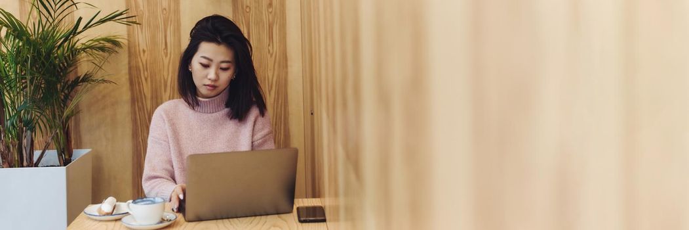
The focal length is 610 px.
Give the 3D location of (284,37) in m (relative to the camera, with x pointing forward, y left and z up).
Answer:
(3.40, 0.33, 0.43)

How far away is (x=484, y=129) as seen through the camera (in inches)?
10.2

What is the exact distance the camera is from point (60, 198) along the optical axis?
2.84 meters

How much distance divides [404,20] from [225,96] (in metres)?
2.34

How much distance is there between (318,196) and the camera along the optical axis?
2.55 m

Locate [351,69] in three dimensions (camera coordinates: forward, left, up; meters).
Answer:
(0.84, -0.01, 0.06)

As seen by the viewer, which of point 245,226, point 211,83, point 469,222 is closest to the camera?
point 469,222

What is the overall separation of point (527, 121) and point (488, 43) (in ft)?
0.17

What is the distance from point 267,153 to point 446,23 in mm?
1409

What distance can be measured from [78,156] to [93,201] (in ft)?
1.15

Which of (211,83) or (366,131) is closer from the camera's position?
(366,131)

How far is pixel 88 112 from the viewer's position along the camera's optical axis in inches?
132

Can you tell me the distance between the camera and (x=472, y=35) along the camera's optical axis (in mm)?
270

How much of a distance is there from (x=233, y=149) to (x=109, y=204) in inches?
35.6

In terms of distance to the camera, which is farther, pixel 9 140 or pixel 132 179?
pixel 132 179

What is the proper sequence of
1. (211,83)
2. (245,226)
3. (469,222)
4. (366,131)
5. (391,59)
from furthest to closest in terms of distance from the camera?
(211,83) → (245,226) → (366,131) → (391,59) → (469,222)

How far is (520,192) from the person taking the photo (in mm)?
216

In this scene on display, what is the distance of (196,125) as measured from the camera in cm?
266

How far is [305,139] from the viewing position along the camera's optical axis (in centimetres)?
332

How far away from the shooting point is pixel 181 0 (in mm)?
3334

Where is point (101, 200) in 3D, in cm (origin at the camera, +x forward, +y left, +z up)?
(349, 139, -49)

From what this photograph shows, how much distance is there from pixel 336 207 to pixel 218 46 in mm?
1527

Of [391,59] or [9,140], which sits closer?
[391,59]
